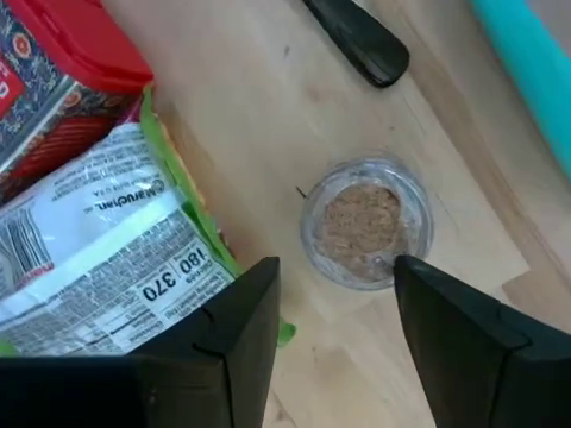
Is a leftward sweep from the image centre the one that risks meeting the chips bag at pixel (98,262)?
Yes.
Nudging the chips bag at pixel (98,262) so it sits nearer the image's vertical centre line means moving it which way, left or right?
Right.
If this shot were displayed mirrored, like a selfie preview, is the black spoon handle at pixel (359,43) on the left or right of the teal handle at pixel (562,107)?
Right.
